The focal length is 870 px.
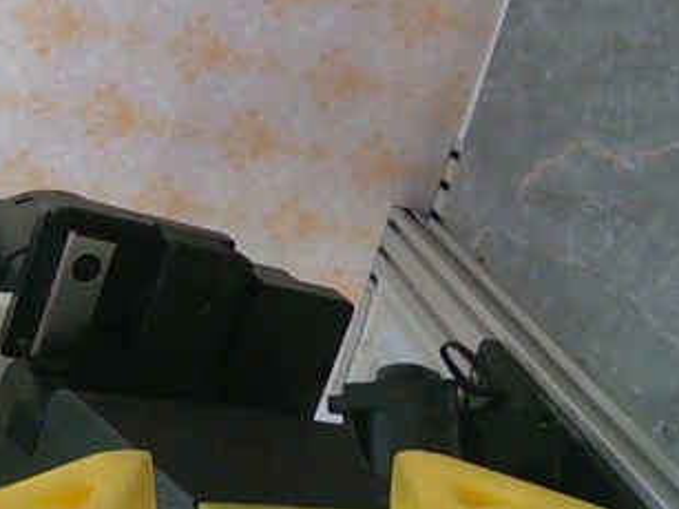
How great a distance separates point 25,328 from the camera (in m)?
0.172

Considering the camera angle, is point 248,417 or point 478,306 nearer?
point 248,417

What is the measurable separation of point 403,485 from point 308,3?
680 mm

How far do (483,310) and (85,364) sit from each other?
20.57 inches

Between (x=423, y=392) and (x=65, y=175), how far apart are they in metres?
0.382

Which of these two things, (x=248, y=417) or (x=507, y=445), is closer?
(x=248, y=417)

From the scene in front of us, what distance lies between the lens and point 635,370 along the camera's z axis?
0.522 m

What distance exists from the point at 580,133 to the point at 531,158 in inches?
2.15

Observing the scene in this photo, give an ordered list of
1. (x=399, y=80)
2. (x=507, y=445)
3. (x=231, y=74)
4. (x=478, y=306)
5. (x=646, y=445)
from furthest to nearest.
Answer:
(x=399, y=80) > (x=231, y=74) > (x=478, y=306) > (x=507, y=445) > (x=646, y=445)

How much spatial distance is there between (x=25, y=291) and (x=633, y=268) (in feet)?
1.418

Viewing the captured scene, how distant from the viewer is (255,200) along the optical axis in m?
0.791

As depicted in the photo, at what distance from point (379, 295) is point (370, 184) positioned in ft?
0.351

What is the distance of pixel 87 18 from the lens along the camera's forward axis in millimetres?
673

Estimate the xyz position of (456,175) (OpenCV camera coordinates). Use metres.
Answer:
(0.098, -0.067, 0.735)

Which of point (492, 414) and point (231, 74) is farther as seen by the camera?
point (231, 74)

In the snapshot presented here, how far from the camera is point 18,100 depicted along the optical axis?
68.4 centimetres

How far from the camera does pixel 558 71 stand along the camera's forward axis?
61.6 centimetres

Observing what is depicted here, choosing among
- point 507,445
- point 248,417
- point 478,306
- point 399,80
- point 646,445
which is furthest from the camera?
point 399,80

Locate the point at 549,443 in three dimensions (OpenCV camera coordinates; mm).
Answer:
(128, 115, 557)

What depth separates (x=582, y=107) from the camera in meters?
0.589

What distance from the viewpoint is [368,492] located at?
15.0 cm

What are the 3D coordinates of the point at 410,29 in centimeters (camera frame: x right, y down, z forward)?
(6.3, -20.1, 76.4)

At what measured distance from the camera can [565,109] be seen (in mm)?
607
